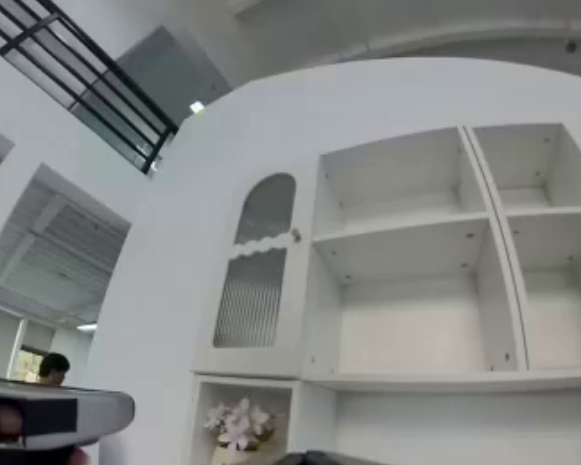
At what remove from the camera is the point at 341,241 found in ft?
2.035

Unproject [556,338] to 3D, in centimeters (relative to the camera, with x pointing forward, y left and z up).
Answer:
(44.3, -64.1, -20.5)

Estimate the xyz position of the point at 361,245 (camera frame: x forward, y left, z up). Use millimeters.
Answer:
(620, -163, -25)

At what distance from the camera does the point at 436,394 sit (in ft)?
1.634

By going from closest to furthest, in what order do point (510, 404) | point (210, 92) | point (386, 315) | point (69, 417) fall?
point (69, 417)
point (510, 404)
point (386, 315)
point (210, 92)

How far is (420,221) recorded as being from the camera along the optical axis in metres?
0.539

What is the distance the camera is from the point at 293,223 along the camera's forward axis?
2.242 feet

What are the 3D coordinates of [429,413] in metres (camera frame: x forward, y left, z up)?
(0.478, -0.325, -0.400)

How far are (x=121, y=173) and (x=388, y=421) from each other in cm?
225.8

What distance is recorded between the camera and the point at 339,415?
22.27 inches

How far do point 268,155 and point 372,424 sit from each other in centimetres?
131.7

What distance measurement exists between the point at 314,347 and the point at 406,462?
1.168 feet

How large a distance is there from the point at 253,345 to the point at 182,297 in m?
0.741

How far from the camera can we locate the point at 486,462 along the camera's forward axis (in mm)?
355

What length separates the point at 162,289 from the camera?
126.6cm

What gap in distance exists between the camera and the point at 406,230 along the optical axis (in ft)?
1.826

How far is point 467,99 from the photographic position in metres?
1.079

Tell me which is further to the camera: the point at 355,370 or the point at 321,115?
the point at 321,115

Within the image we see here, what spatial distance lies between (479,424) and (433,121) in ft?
3.680

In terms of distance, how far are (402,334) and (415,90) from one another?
120.7 centimetres

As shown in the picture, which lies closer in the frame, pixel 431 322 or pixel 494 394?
pixel 494 394

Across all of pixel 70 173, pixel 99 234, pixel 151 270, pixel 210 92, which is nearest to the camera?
pixel 151 270

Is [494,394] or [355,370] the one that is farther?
[355,370]
